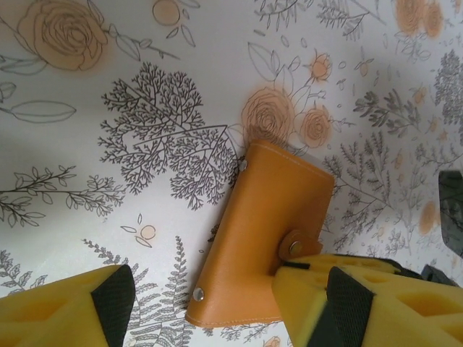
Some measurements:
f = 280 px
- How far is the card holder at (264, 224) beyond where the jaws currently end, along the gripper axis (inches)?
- Still 2.4 inches.
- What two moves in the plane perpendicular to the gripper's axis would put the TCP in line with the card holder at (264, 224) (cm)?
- Move the gripper 1.5 centimetres right and 2.3 centimetres down.
